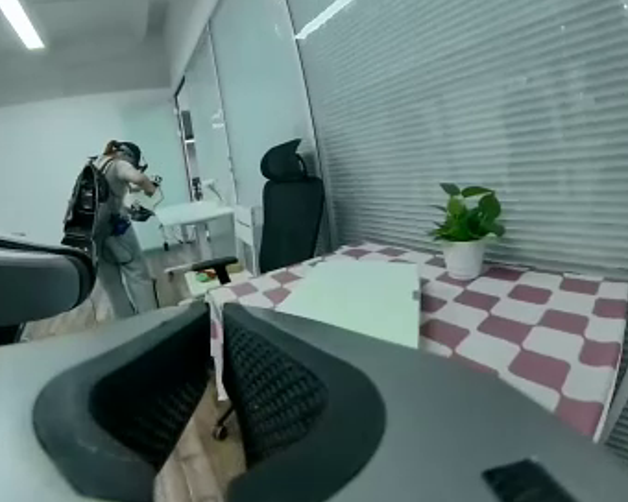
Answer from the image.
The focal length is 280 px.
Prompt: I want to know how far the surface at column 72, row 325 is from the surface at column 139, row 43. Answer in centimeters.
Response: approximately 389 centimeters

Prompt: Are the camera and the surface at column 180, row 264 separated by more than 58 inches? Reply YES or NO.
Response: YES

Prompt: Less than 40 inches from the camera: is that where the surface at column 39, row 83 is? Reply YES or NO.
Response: NO

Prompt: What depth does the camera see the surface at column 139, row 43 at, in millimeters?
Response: approximately 2733 millimeters

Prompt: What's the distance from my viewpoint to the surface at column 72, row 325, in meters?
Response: approximately 1.77 meters

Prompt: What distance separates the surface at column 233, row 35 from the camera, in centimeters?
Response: approximately 146 centimeters

